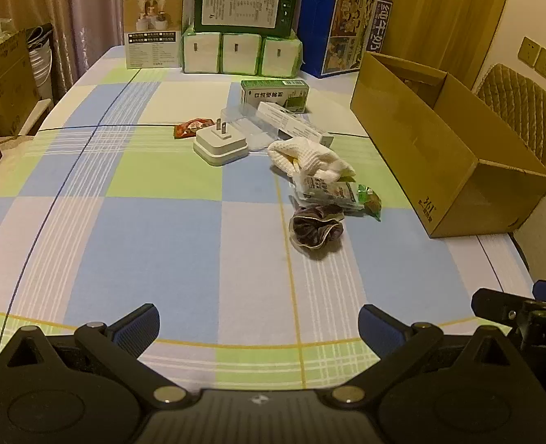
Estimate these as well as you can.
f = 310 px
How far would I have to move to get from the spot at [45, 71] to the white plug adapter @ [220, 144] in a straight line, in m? Looks like 1.459 m.
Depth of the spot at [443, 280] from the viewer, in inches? It's 13.0 in away.
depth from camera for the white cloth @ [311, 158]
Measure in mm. The depth is 373 mm.
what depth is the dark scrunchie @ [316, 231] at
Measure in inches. Around 12.7 in.
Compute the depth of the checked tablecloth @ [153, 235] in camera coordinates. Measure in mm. Around 315 mm.
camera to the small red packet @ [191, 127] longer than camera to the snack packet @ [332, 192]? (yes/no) Yes
